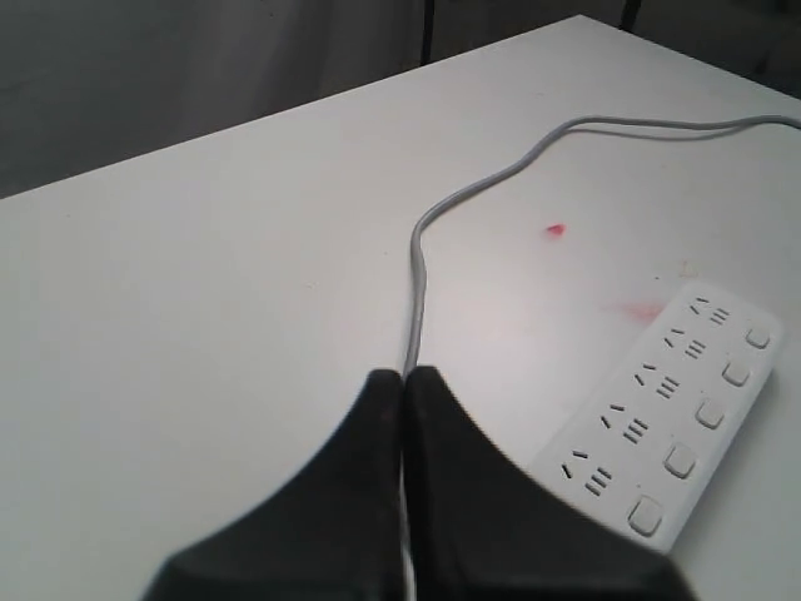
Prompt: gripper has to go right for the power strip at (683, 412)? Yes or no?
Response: yes

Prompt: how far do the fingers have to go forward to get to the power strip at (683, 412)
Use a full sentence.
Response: Only counting the approach direction, the power strip at (683, 412) is forward of the fingertip plane by 18.7 centimeters.

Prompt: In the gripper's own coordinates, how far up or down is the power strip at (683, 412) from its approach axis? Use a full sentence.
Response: The TCP, moving up or down in the tool frame to center on the power strip at (683, 412), needs to go 11.7 centimeters down.

